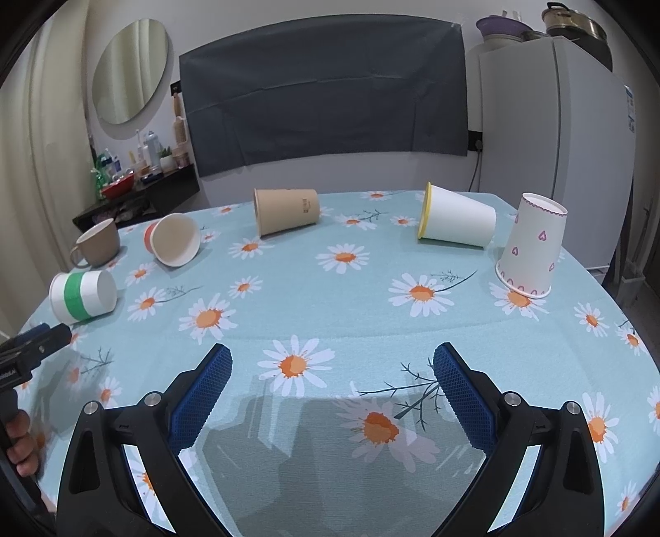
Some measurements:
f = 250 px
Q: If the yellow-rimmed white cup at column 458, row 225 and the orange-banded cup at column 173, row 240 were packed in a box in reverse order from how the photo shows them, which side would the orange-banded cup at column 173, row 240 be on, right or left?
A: right
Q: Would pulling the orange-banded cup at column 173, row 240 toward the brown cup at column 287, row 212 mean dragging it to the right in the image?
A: yes
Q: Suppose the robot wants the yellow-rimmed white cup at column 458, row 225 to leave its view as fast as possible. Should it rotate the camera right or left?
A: left
